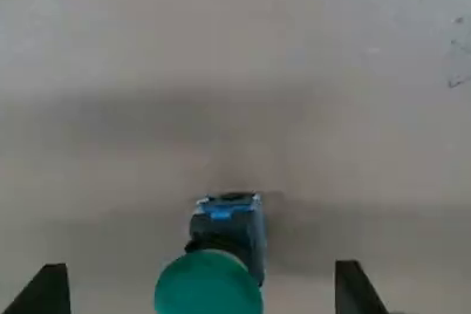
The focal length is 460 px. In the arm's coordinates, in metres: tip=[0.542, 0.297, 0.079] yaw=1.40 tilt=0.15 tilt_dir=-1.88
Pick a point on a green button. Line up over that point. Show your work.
Green button: at (207, 297)
Going straight down, the gripper lands at: (210, 256)
Gap right in the picture ≈ 0.000 m
Gap up in the picture ≈ -0.011 m
Picture right, in the arm's axes = (cos(yaw), sin(yaw)) = (cos(1.40), sin(1.40)) = (0.170, 0.985)
Picture up, in the arm's axes = (-sin(yaw), cos(yaw)) = (-0.985, 0.170)
Move = gap right * picture right + gap up * picture up = 0.000 * (0.170, 0.985) + (-0.011) * (-0.985, 0.170) = (0.011, -0.002) m
Target = tip + move = (0.542, 0.297) + (0.011, -0.002) = (0.553, 0.295) m
Distance to move = sqrt(0.011^2 + (-0.002)^2) = 0.011 m
Already lined up (within 0.02 m)? 0.011 < 0.02, so yes
